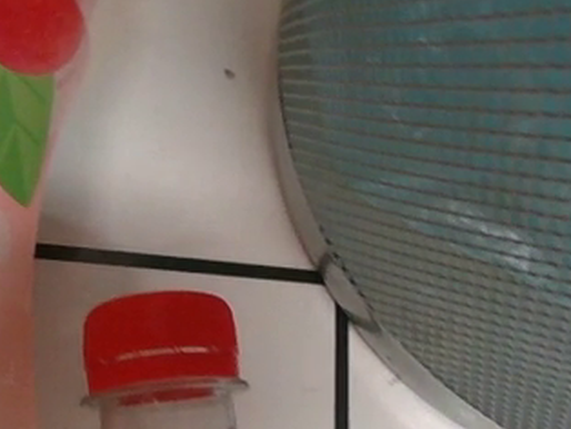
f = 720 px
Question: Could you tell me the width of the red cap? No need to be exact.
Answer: 16 mm

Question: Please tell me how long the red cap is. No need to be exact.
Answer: 28 mm

